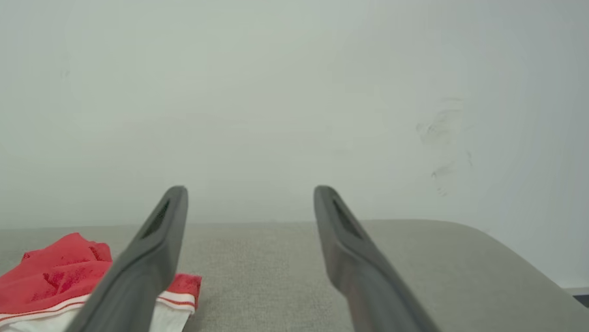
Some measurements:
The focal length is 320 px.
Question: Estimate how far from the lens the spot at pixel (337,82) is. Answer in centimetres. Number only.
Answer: 62.3

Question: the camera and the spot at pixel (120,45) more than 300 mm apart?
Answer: yes

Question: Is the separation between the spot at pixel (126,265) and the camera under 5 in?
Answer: yes

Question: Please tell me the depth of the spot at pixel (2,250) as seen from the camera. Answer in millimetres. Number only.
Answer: 397

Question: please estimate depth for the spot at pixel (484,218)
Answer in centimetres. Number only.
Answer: 73.2

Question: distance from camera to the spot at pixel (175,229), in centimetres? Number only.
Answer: 8.9

